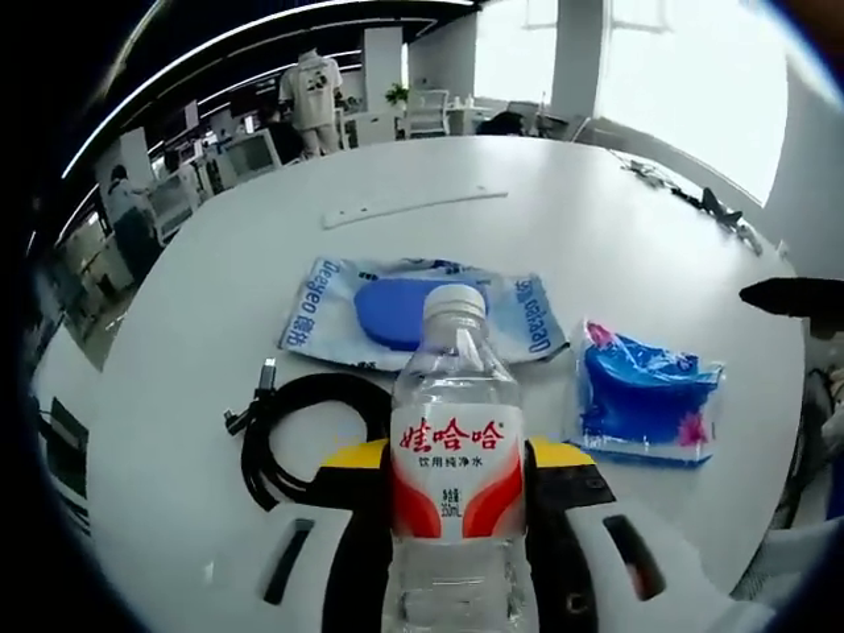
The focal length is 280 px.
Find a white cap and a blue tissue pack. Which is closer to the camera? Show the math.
White cap: pixel (455, 297), depth ≈ 11.1 cm
Blue tissue pack: pixel (646, 398), depth ≈ 15.2 cm
Compare the depths: 11.1 < 15.2
Closer: white cap
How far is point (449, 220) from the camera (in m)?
0.347
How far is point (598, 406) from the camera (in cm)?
15.6
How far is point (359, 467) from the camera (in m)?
0.083
